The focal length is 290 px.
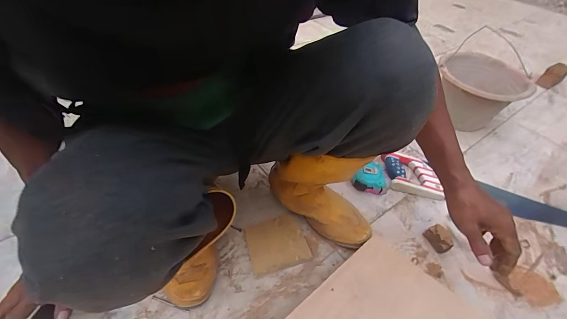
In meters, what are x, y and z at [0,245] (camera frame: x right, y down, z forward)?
(-0.550, 0.166, 0.553)

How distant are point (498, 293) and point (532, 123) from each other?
0.671m

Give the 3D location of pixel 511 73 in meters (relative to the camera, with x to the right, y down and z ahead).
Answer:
(0.684, -0.259, 0.855)

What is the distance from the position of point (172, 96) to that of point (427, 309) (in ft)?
1.574

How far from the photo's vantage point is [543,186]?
78.2 cm

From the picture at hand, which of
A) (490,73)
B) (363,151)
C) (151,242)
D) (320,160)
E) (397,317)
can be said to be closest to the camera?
(151,242)

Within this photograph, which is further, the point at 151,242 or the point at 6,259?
the point at 6,259

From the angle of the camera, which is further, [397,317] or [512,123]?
[512,123]

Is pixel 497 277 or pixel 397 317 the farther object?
pixel 497 277

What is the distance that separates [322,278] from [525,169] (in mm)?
685

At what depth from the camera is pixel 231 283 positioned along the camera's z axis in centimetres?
53.0

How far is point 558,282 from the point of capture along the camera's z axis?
0.568 meters

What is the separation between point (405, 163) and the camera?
2.513ft

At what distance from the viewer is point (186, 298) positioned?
1.529 feet

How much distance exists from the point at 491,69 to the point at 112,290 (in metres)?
1.114

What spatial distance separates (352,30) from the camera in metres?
0.268

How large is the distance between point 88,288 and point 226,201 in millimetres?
171

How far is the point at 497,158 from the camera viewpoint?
2.750 ft

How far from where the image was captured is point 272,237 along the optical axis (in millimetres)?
581

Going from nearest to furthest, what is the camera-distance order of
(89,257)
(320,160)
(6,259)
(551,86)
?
1. (89,257)
2. (320,160)
3. (6,259)
4. (551,86)

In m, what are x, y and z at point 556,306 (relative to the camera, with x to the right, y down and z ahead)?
(0.511, 0.275, 0.534)

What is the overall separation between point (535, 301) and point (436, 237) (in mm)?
199

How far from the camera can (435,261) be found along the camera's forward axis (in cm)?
58.1
